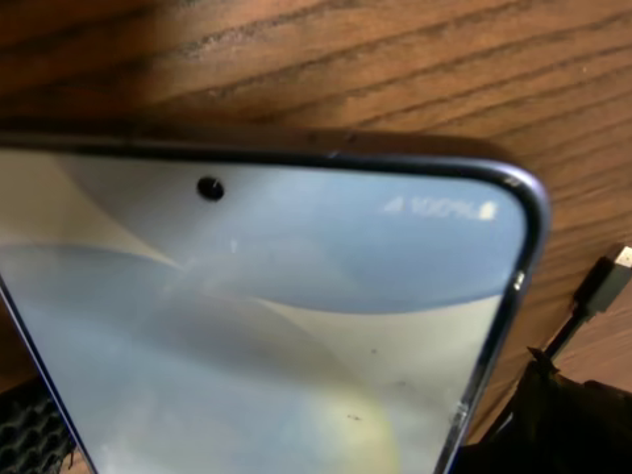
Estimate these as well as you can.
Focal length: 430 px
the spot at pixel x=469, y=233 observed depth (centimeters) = 7.0
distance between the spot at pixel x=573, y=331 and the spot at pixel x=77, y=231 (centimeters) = 19.4
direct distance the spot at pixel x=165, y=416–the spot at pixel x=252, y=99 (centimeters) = 6.4
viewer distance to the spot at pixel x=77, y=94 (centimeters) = 6.5
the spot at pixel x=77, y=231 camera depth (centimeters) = 6.3
